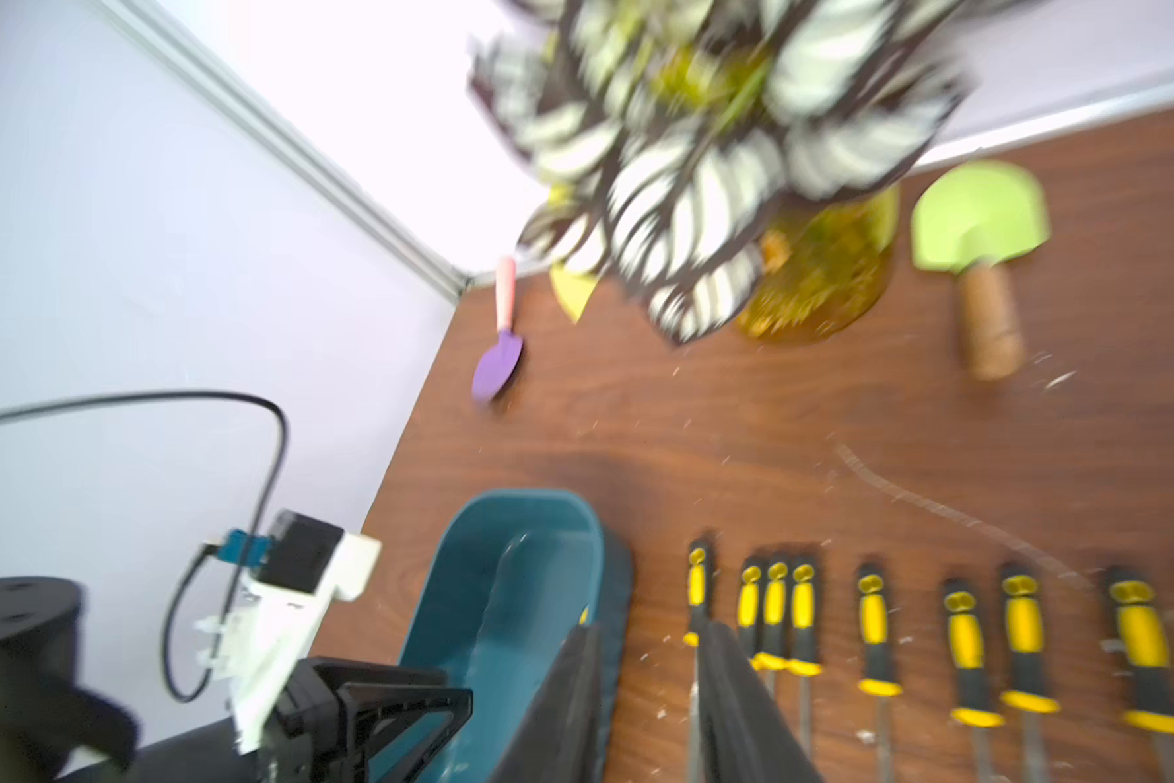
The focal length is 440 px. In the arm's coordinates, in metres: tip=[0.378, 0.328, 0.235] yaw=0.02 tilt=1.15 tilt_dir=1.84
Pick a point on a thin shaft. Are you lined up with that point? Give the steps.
Thin shaft: at (1033, 741)
Where the gripper would land, going straight down: (828, 710)
Offset right in the picture ≈ 0.090 m
Offset up in the picture ≈ -0.014 m
Picture right, in the arm's axes = (cos(yaw), sin(yaw)) = (cos(0.02), sin(0.02)) = (1.000, 0.020)
Picture up, in the arm's axes = (-sin(yaw), cos(yaw)) = (-0.020, 1.000)
Move = offset right × picture right + offset up × picture up = 0.090 × (1.000, 0.020) + (-0.014) × (-0.020, 1.000) = (0.090, -0.012) m
Goal = tip + move = (0.378, 0.328) + (0.090, -0.012) = (0.468, 0.316) m
Length of the move = √(0.090² + (-0.012)²) = 0.091 m
Lined up (within 0.02 m)? 0.091 ≥ 0.02, so no
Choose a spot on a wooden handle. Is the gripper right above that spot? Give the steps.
Wooden handle: at (989, 315)
Where the gripper would land, going straight down: (828, 710)
Offset right in the picture ≈ 0.151 m
Offset up in the picture ≈ 0.194 m
Picture right, in the arm's axes = (cos(yaw), sin(yaw)) = (cos(0.02), sin(0.02)) = (1.000, 0.020)
Picture up, in the arm's axes = (-sin(yaw), cos(yaw)) = (-0.020, 1.000)
Move = offset right × picture right + offset up × picture up = 0.151 × (1.000, 0.020) + 0.194 × (-0.020, 1.000) = (0.147, 0.197) m
Goal = tip + move = (0.378, 0.328) + (0.147, 0.197) = (0.525, 0.525) m
Length of the move = √(0.147² + 0.197²) = 0.246 m
Lined up (within 0.02 m)? 0.246 ≥ 0.02, so no
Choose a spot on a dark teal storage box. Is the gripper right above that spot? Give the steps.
Dark teal storage box: at (527, 563)
Where the gripper would land, going straight down: (828, 710)
Offset right in the picture ≈ -0.230 m
Offset up in the picture ≈ 0.108 m
Picture right, in the arm's axes = (cos(yaw), sin(yaw)) = (cos(0.02), sin(0.02)) = (1.000, 0.020)
Picture up, in the arm's axes = (-sin(yaw), cos(yaw)) = (-0.020, 1.000)
Move = offset right × picture right + offset up × picture up = -0.230 × (1.000, 0.020) + 0.108 × (-0.020, 1.000) = (-0.232, 0.103) m
Goal = tip + move = (0.378, 0.328) + (-0.232, 0.103) = (0.146, 0.431) m
Length of the move = √((-0.232)² + 0.103²) = 0.254 m
Lined up (within 0.02 m)? 0.254 ≥ 0.02, so no
